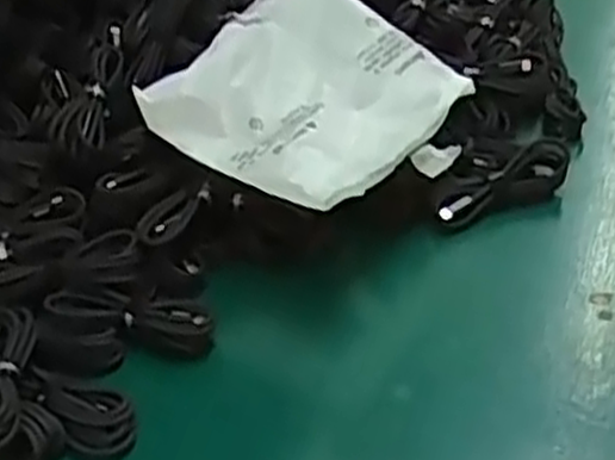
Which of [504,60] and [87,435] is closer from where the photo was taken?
[87,435]

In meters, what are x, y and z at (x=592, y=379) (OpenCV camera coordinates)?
(0.166, 0.087, 0.553)

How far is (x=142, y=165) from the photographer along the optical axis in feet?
2.232

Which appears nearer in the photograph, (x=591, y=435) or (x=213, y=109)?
(x=591, y=435)

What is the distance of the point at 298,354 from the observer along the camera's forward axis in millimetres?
669

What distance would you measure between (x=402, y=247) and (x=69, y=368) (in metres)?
0.248

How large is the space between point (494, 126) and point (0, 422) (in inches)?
16.91

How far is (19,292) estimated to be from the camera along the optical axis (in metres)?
0.622

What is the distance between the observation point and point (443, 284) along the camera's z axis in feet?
2.156

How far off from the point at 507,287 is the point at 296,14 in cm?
24.8

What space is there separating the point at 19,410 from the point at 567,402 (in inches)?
12.11

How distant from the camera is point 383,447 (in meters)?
0.523

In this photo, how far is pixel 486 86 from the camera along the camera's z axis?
0.745 m

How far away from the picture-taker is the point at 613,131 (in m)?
0.774

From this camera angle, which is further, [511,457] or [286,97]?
[286,97]

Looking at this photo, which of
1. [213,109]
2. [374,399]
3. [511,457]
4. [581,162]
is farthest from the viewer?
[581,162]

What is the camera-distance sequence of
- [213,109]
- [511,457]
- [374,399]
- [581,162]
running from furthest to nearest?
[581,162], [213,109], [374,399], [511,457]

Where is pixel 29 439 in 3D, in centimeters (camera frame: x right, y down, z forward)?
(-15.2, 11.4, 51.8)

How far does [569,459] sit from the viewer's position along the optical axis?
0.499 metres

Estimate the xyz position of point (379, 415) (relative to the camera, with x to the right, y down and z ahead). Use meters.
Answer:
(0.041, 0.106, 0.542)

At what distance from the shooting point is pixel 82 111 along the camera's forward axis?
0.677 m

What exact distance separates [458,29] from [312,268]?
10.42 inches

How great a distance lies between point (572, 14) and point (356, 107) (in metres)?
0.384
